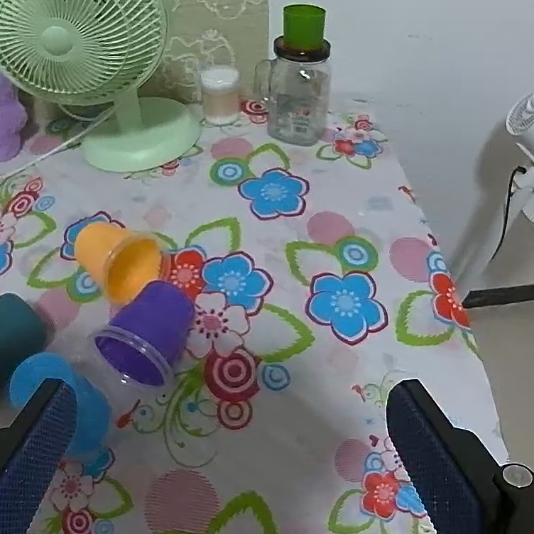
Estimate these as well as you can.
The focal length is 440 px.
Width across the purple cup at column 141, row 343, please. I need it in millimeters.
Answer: 61 mm.
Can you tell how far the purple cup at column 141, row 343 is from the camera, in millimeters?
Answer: 320 mm.
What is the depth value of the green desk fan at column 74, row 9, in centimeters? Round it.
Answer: 35 cm.
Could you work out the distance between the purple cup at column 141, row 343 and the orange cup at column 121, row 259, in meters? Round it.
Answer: 0.11 m.
